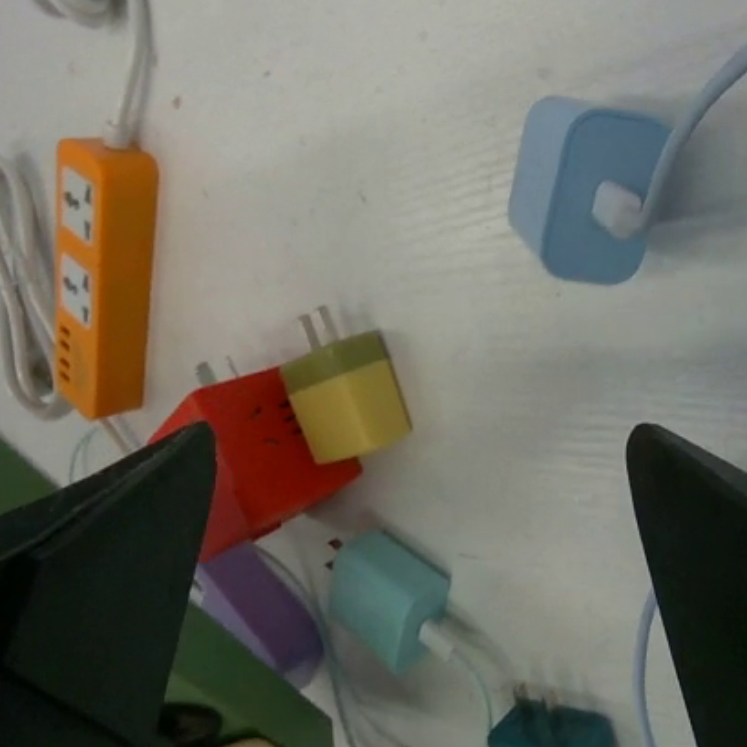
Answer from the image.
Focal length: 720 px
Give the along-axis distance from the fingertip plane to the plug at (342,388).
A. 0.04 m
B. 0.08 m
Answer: B
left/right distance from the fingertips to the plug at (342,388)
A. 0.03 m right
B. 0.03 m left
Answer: B
